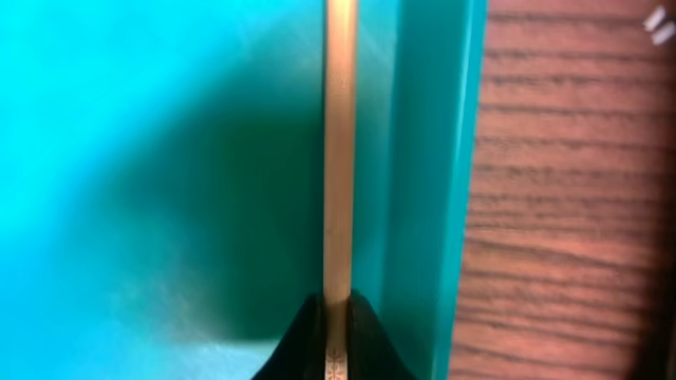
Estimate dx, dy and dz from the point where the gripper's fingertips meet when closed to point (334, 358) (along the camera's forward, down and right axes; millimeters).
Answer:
(0, 12, 0)

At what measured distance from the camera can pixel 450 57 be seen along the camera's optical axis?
8.1cm

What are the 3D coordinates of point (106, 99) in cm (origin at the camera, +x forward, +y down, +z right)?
(9.0, -2.3, -6.0)

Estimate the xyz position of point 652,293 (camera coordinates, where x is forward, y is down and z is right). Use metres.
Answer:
(0.106, 0.033, 0.099)

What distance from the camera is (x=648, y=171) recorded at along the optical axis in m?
0.100

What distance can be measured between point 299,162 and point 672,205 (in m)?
0.112

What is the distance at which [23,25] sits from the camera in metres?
0.086

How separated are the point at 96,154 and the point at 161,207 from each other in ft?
0.072

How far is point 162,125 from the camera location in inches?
3.58

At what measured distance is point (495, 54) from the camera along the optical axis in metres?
0.092

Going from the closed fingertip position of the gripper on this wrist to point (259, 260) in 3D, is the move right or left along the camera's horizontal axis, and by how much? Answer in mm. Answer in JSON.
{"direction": "left", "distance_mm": 22}

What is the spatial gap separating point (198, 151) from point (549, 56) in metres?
0.099

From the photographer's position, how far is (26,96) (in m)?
0.088

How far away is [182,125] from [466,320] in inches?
3.93

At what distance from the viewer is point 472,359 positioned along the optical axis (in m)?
0.106

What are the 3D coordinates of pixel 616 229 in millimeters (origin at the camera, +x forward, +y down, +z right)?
(102, 12, 85)

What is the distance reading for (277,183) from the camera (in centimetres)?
9.5

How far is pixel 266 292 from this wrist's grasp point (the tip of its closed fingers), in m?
0.021

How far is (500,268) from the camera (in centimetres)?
10.2

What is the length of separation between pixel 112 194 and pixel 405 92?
84 millimetres
